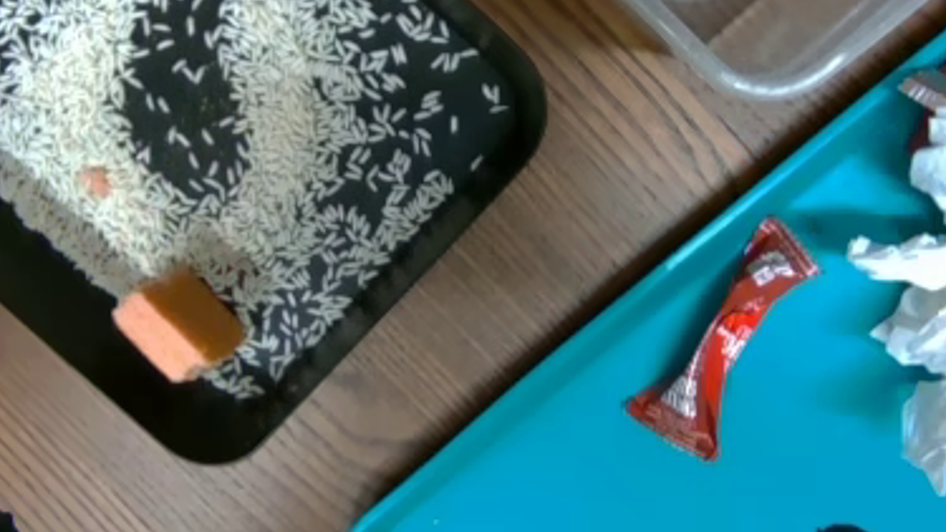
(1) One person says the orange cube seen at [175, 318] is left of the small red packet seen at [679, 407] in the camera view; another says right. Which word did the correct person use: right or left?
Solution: left
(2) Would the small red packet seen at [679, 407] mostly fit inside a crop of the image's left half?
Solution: no
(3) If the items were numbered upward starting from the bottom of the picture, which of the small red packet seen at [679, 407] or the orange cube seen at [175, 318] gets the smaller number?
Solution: the small red packet
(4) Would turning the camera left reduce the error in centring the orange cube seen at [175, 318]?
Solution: yes
